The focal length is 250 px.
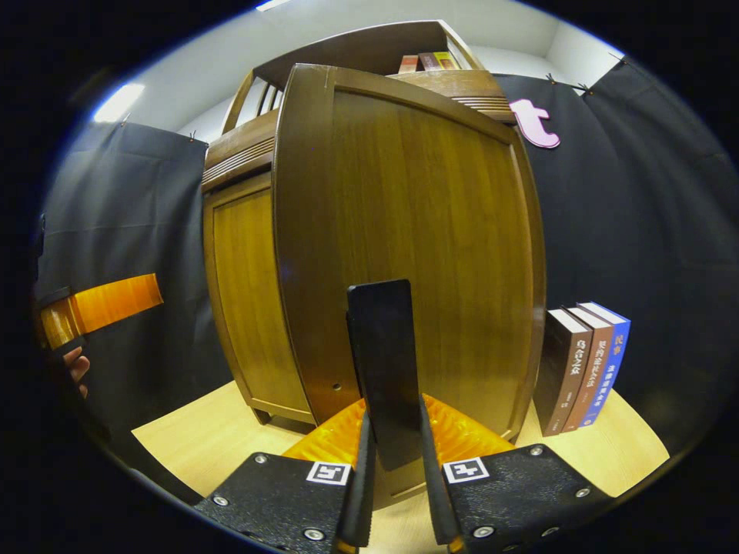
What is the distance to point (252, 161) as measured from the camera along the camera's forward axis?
358mm

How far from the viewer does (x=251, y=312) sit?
407 mm

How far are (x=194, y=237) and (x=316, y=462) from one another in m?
1.27

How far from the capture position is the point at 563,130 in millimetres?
551

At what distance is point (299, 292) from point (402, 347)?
6.1cm

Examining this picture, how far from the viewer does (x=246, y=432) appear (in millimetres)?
448

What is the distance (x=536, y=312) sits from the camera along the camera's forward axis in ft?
0.81

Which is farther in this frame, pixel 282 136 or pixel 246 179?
pixel 246 179

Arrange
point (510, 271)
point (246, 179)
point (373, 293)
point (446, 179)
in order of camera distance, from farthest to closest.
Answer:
1. point (246, 179)
2. point (510, 271)
3. point (446, 179)
4. point (373, 293)

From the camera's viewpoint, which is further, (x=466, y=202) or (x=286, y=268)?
(x=466, y=202)

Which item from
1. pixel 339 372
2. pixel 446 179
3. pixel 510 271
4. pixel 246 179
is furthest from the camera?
pixel 246 179

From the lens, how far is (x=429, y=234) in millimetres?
170

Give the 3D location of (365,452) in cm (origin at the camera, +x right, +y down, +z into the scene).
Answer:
(-0.4, 8.2, 7.6)

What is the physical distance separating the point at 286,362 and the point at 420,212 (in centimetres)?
37.7

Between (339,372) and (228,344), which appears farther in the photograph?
(228,344)

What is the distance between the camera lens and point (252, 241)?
0.39 meters

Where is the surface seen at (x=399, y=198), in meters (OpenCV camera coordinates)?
(0.020, -0.061, 0.158)

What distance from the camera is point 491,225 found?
0.21m

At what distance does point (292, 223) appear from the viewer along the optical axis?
121mm

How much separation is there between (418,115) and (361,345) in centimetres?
20.3

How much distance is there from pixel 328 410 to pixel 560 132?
1.14 m

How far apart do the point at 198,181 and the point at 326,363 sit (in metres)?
1.41

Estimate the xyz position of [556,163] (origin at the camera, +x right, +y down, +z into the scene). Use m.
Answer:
(0.655, -0.475, 0.597)
